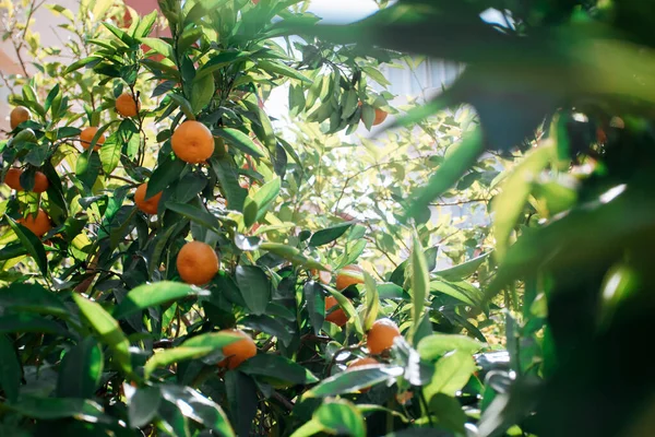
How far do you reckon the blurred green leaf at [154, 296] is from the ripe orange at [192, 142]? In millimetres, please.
approx. 463 millimeters

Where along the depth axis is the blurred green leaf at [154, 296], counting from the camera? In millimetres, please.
approx. 1137 millimeters

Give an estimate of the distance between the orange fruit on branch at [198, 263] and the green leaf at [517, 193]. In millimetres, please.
approx. 641 millimeters

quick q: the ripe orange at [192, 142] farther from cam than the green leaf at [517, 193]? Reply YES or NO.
YES

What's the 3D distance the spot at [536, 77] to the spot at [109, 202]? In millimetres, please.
approx. 1121 millimeters

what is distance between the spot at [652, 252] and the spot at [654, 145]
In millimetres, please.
approx. 115 millimeters

